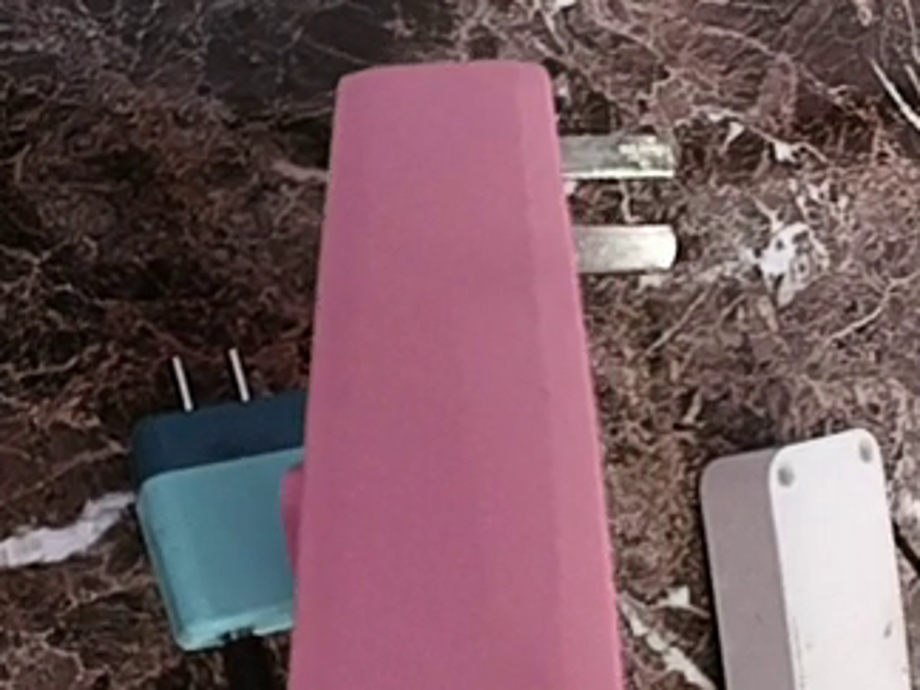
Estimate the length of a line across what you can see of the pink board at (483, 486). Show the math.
Physical span ≈ 2.9 cm
Endpoints: (302, 486), (600, 486)
Span in pixels = 600 − 302 = 298 px
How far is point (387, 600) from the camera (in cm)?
8.4
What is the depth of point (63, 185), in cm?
20.4
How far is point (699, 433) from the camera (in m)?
0.275
